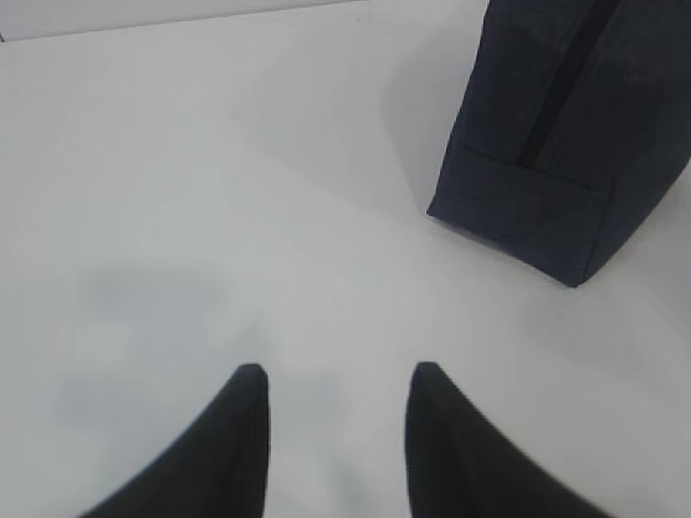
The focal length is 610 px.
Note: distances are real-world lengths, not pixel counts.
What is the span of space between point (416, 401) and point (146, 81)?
0.598 m

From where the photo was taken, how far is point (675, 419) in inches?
15.07

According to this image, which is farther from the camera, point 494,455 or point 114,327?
point 114,327

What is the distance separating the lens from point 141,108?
594mm

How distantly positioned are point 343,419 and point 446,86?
34.9 cm

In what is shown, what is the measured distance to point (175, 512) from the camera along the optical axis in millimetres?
71

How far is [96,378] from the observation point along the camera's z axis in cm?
41.7

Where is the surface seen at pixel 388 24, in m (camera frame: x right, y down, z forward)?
(0.046, -0.255, 0.662)

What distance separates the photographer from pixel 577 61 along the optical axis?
1.127 feet

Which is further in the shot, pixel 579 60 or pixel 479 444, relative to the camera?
pixel 579 60

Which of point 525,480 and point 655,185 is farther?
point 655,185

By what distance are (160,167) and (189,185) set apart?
0.126 feet

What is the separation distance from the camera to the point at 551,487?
0.257ft

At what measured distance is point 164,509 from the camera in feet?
0.234

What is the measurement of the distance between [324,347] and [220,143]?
237mm

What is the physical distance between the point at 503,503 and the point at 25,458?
0.392m

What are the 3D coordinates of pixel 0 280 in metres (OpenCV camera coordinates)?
(-0.268, 0.016, 0.472)

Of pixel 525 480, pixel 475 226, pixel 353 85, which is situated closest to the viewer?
pixel 525 480

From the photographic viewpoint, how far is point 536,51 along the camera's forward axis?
0.347m

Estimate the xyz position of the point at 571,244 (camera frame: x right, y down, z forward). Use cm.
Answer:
(15.3, -1.0, 42.1)

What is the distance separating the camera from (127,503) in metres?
0.072

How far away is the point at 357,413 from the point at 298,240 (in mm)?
151

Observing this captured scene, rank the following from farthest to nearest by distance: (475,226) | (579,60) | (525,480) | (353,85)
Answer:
(353,85), (475,226), (579,60), (525,480)
